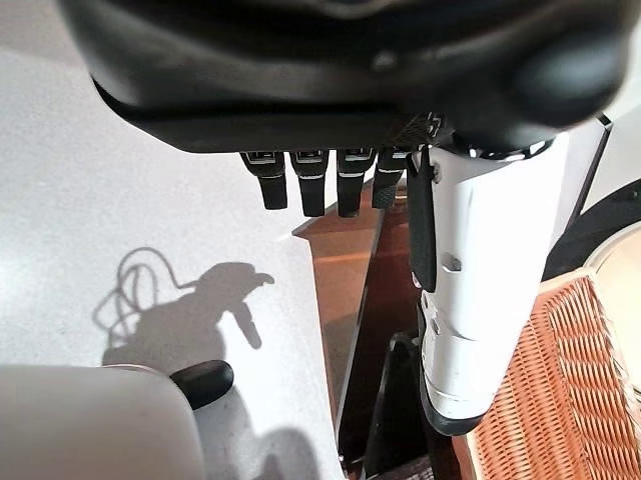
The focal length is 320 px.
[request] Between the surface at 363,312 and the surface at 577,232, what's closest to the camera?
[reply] surface at 363,312
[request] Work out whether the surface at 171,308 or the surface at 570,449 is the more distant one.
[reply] surface at 171,308
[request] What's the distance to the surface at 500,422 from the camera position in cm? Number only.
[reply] 34.0
